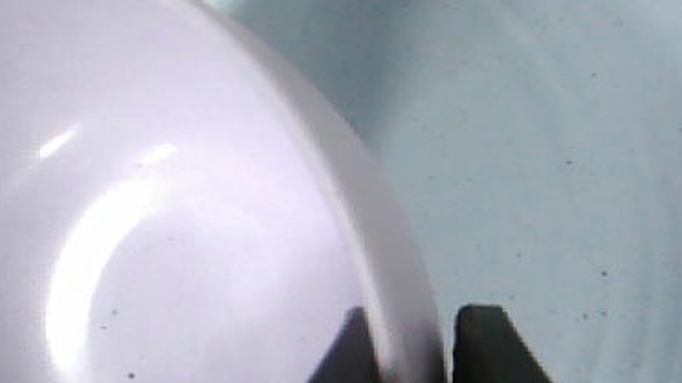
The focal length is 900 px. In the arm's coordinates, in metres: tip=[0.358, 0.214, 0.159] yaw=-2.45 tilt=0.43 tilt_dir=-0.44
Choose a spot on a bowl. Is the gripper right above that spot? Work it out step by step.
Bowl: pixel (65, 288)
Going straight down, the gripper lands at: (434, 374)
Gap right in the picture ≈ -0.075 m
Gap up in the picture ≈ 0.004 m
Picture right, in the arm's axes = (cos(yaw), sin(yaw)) = (cos(-2.45), sin(-2.45)) = (-0.770, -0.638)
Picture up, in the arm's axes = (-sin(yaw), cos(yaw)) = (0.638, -0.770)
Move = gap right · picture right + gap up · picture up = -0.075 · (-0.770, -0.638) + 0.004 · (0.638, -0.770) = (0.060, 0.045) m
Goal = tip + move = (0.358, 0.214) + (0.060, 0.045) = (0.418, 0.259) m
Length of the move = √(0.060² + 0.045²) = 0.075 m
Lined up (within 0.02 m)? 0.075 ≥ 0.02, so no
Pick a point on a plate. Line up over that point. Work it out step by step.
Plate: pixel (576, 103)
Going straight down, the gripper lands at: (434, 374)
Gap right in the picture ≈ 0.017 m
Gap up in the picture ≈ 0.042 m
Picture right, in the arm's axes = (cos(yaw), sin(yaw)) = (cos(-2.45), sin(-2.45)) = (-0.770, -0.638)
Picture up, in the arm's axes = (-sin(yaw), cos(yaw)) = (0.638, -0.770)
Move = gap right · picture right + gap up · picture up = 0.017 · (-0.770, -0.638) + 0.042 · (0.638, -0.770) = (0.014, -0.043) m
Goal = tip + move = (0.358, 0.214) + (0.014, -0.043) = (0.372, 0.171) m
Length of the move = √(0.014² + (-0.043)²) = 0.045 m
Lined up before moving (within 0.02 m)? 0.045 ≥ 0.02, so no
